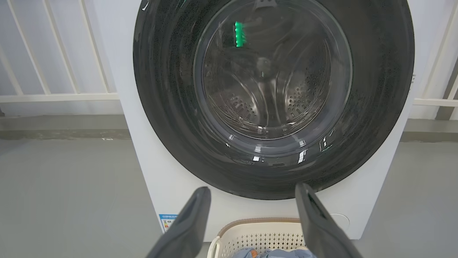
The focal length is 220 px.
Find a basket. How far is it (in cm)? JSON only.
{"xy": [262, 233], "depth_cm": 55.4}
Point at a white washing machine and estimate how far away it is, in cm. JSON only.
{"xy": [264, 82], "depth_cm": 44.5}
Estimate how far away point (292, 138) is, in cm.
48.4
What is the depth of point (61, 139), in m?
1.21
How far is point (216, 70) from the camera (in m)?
0.42
